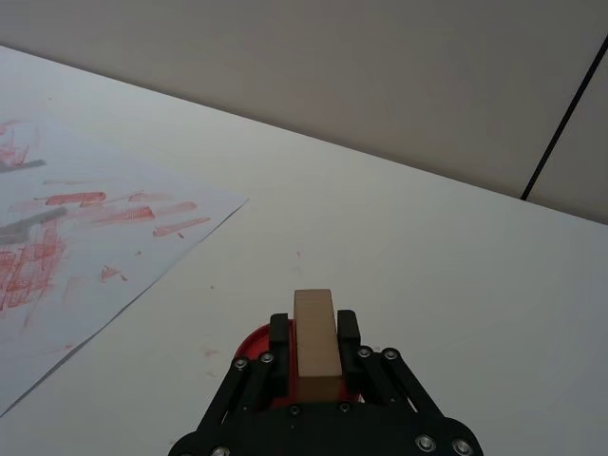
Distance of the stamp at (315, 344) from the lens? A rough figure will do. Around 15 centimetres.
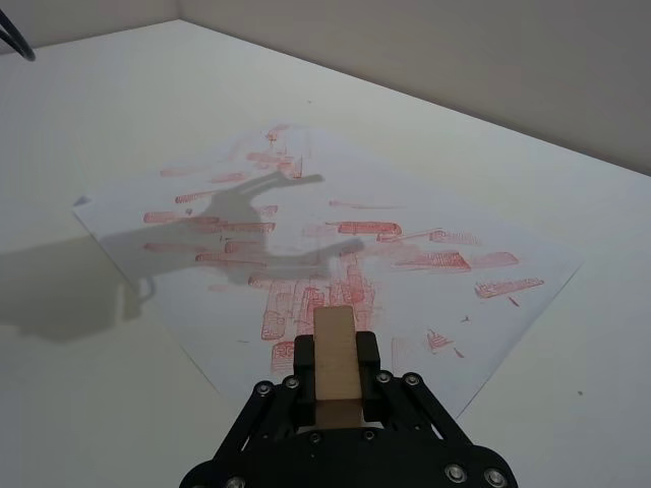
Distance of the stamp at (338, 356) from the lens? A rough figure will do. Around 16 centimetres.
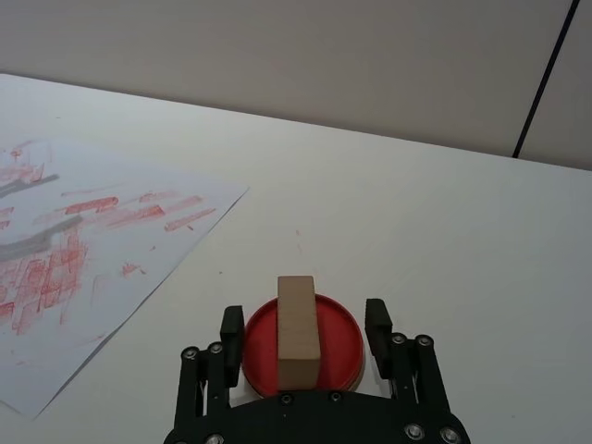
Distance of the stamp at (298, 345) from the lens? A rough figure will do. Around 15 centimetres.
